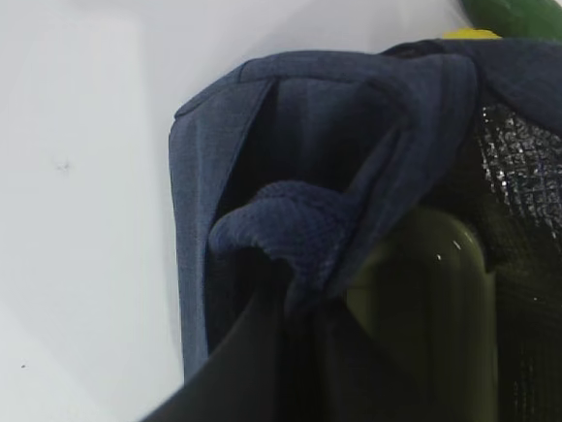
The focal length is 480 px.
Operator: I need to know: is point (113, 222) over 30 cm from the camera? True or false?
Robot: False.
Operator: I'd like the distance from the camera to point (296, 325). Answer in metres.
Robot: About 0.095 m.
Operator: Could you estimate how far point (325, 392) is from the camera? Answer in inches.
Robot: Looks like 2.9 in.
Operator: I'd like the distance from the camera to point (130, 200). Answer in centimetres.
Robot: I'd say 24.3 cm.
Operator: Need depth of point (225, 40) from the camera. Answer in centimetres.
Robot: Close to 25.0 cm.
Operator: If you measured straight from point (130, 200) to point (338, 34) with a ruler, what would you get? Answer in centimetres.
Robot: The distance is about 14.7 cm.
